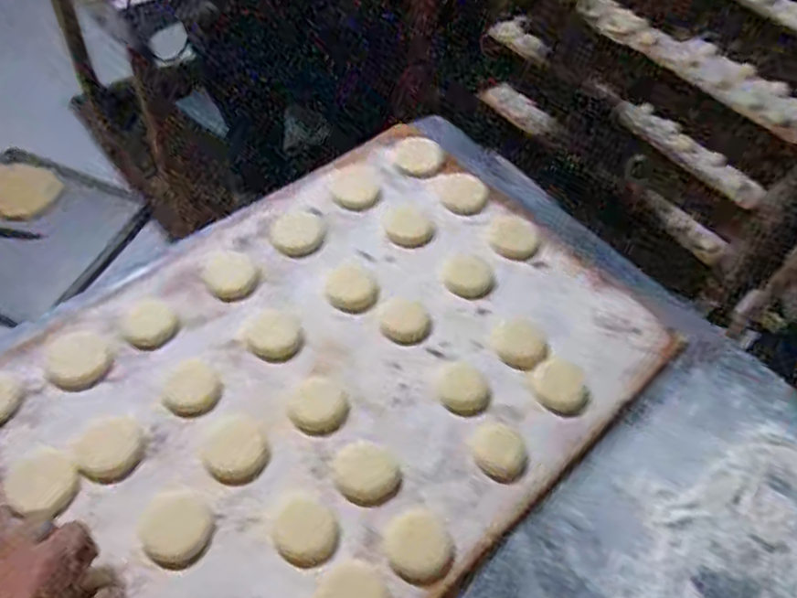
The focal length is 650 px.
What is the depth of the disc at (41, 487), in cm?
52.1
